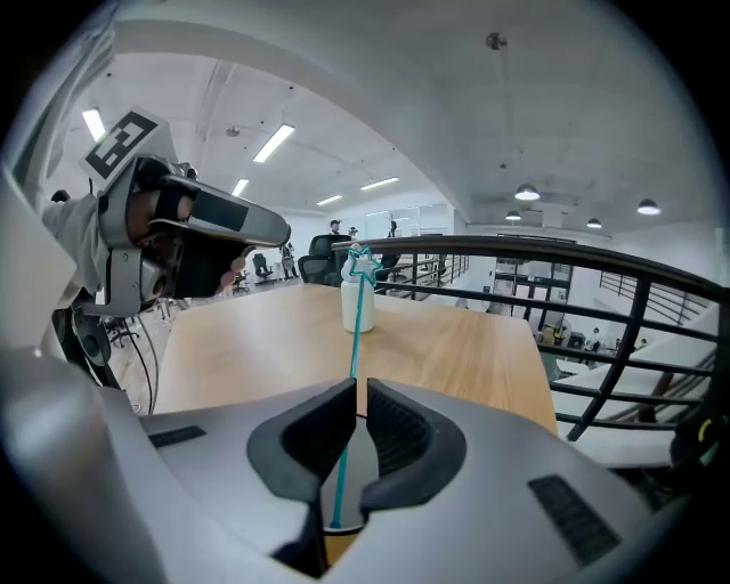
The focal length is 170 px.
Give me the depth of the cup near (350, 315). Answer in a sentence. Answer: The depth is 414 mm.
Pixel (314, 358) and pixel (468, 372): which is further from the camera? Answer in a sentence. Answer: That's pixel (314, 358).
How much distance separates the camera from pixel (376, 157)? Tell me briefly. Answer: 3682 mm from the camera.
